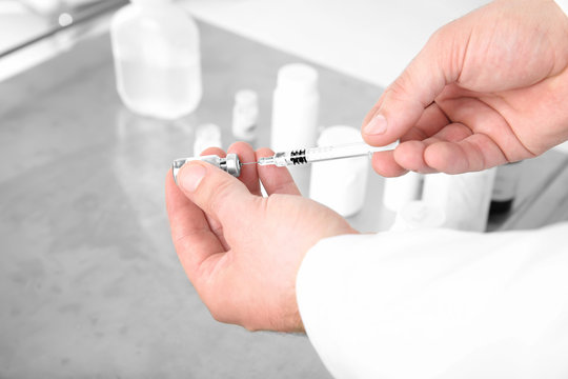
(1) Need the white cylindrical container at (296,114)'s length. [millimetres]
Solution: 93
(2) Is the white cylindrical container at (296,114) more than 50 millimetres wide, edge to edge? (yes/no)
Solution: No
